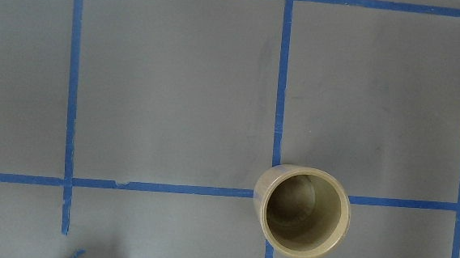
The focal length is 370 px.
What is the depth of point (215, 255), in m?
0.459
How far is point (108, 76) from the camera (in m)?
0.437
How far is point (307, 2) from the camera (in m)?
0.445
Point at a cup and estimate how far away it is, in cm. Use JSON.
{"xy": [301, 204], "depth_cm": 45.0}
